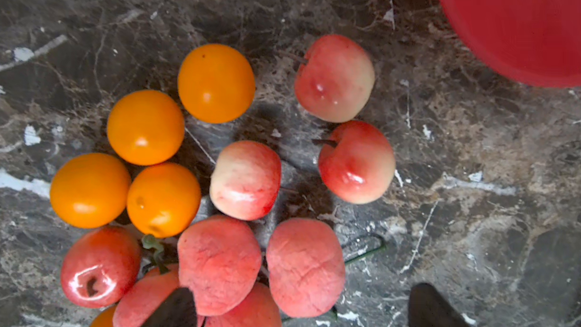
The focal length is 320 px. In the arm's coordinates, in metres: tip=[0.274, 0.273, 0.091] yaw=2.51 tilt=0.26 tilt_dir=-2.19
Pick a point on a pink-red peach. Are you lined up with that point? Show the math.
Pink-red peach: pixel (305, 262)
Going straight down, the gripper lands at: (305, 189)
Error right in the picture ~ 0.000 m
Error up in the picture ~ -0.016 m
Picture right, in the arm's axes = (cos(yaw), sin(yaw)) = (cos(2.51), sin(2.51)) = (-0.807, 0.590)
Picture up, in the arm's axes = (-sin(yaw), cos(yaw)) = (-0.590, -0.807)
Move = error right * picture right + error up * picture up = 0.000 * (-0.807, 0.590) + (-0.016) * (-0.590, -0.807) = (0.009, 0.013) m
Target = tip + move = (0.274, 0.273) + (0.009, 0.013) = (0.283, 0.286) m
Distance to move = sqrt(0.009**2 + 0.013**2) = 0.016 m
Lined up (within 0.02 m)? 0.016 < 0.02, so yes
